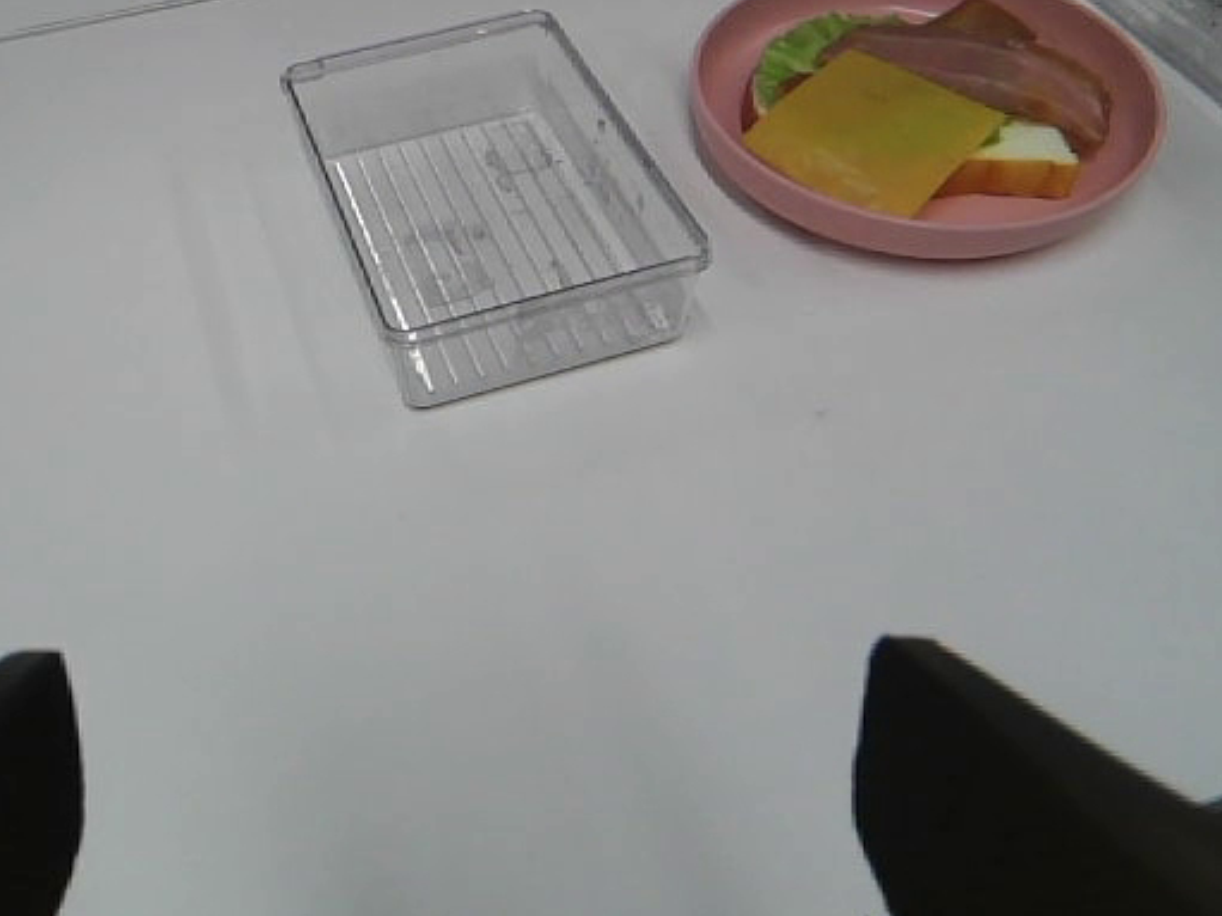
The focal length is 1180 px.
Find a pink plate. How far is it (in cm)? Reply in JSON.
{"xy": [955, 228], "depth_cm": 49.2}
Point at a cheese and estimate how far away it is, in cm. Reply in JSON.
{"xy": [869, 135], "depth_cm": 53.2}
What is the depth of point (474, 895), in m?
0.348
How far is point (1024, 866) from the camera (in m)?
0.091
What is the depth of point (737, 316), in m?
0.500
